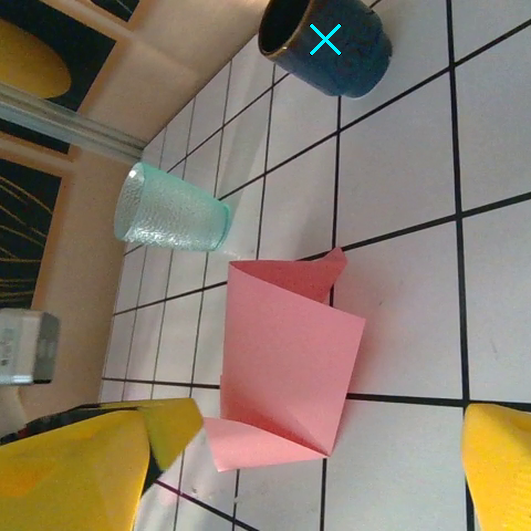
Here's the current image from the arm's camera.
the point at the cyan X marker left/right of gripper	Right
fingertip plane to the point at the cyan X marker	250 mm
